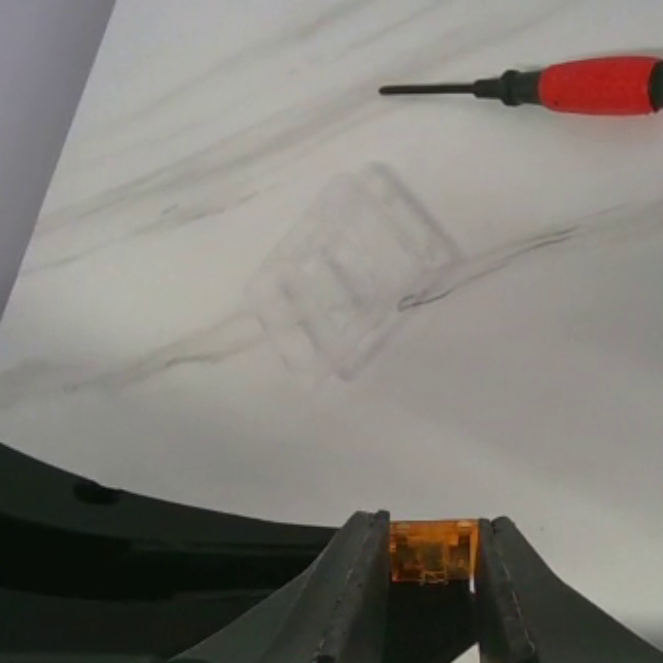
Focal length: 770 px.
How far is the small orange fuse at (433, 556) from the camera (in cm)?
15.4
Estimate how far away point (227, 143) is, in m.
0.48
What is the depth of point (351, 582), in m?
0.10
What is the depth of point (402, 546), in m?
0.15
